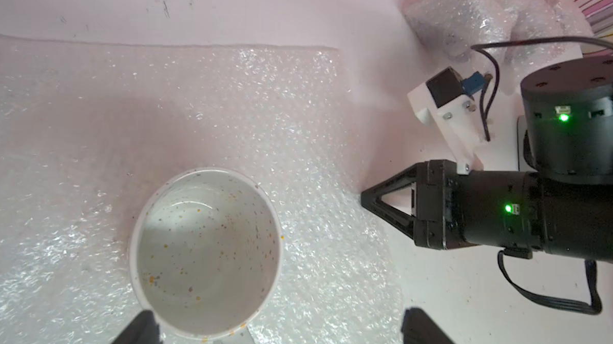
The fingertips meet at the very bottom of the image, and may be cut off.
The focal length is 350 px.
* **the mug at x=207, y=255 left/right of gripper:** left
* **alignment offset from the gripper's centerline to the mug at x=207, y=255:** left: 6 cm and down: 12 cm
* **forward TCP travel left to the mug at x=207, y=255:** 15 cm
